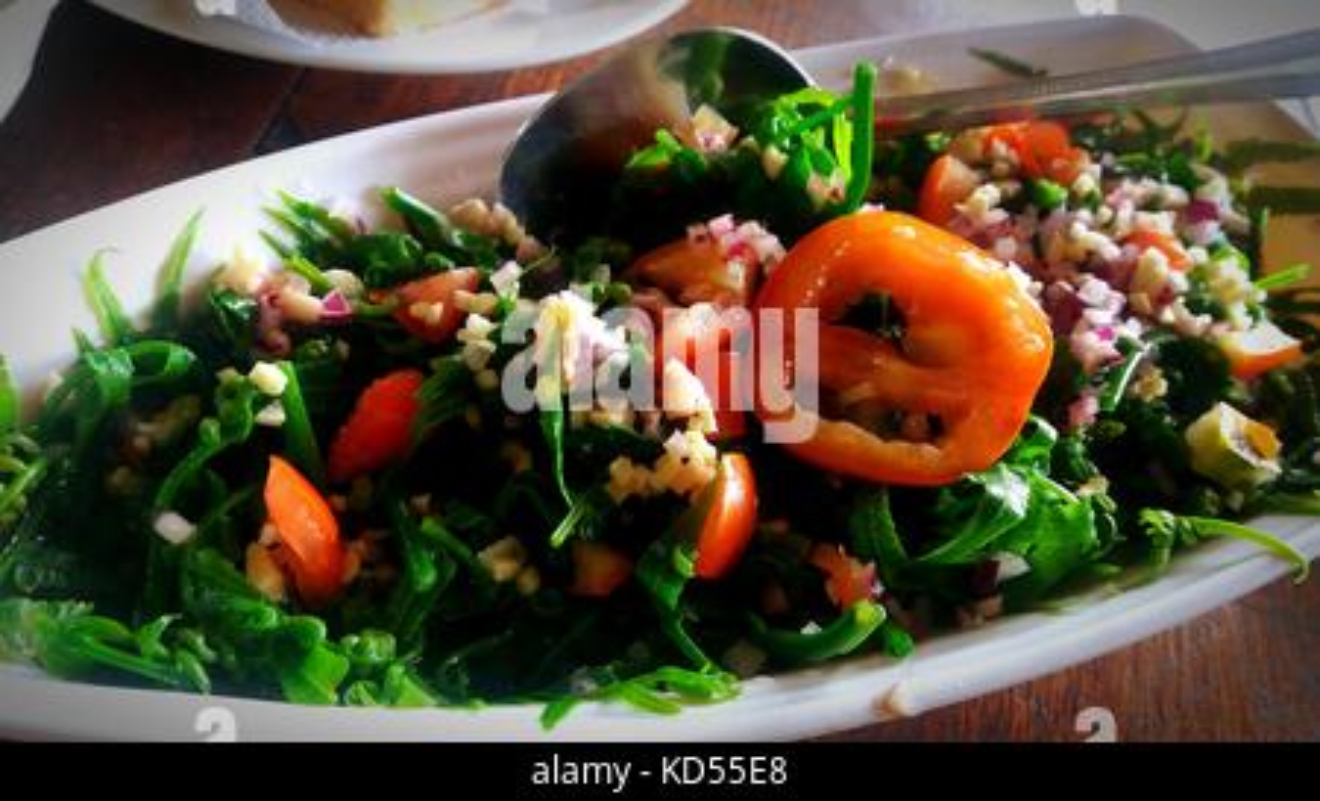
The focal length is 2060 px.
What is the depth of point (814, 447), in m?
0.350
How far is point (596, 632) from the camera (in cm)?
34.9
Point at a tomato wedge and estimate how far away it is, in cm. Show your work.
Position in the image: (919, 371)
Endpoints: (805, 239), (1001, 453)
Size in pixels = √((1001 - 805)² + (453 - 239)²) = 290 px
True size ≈ 5.0 cm
Depth = focal length × true size / size in pixels = 2060 × 5.0 / 290 = 35.5 cm
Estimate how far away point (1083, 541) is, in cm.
34.8
